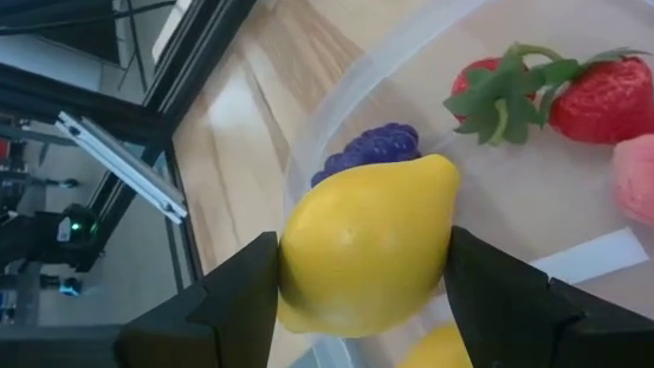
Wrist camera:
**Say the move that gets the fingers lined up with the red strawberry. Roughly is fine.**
right 8 cm, up 4 cm

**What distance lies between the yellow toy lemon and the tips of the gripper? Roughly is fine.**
~2 cm

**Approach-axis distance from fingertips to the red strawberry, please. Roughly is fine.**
~3 cm

